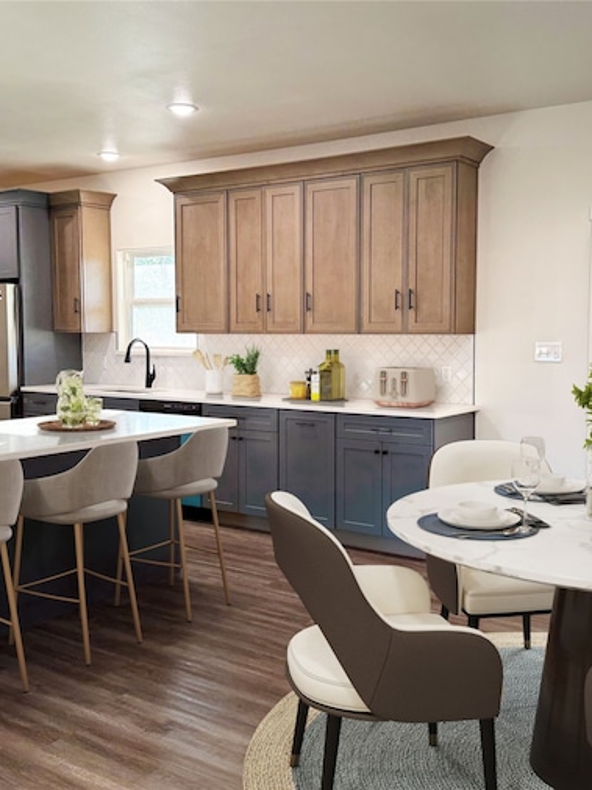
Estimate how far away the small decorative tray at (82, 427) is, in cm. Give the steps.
Endpoints: (37, 426), (115, 426)
Actual size ≈ 37.3 cm
Apparent size = 115 − 37 = 78 px
Focal length ≈ 880 px
Distance = focal length × actual size / apparent size = 880 × 37.3 / 78 = 420.8 cm
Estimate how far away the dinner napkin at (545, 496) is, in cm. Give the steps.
Endpoints: (494, 490), (586, 498)
Actual size ≈ 31.5 cm
Apparent size = √((586 − 494)² + (498 − 490)²) = 92 px
Distance = focal length × actual size / apparent size = 880 × 31.5 / 92 = 301.3 cm
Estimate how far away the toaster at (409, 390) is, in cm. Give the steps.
Endpoints: (376, 387), (437, 387)
Actual size ≈ 38.0 cm
Apparent size = 437 − 376 = 61 px
Distance = focal length × actual size / apparent size = 880 × 38.0 / 61 = 548.2 cm
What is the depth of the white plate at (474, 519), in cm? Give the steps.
Endpoints: (437, 514), (521, 520)
Actual size ≈ 24.6 cm
Apparent size = √((521 − 437)² + (520 − 514)²) = 84 px
Distance = focal length × actual size / apparent size = 880 × 24.6 / 84 = 257.7 cm
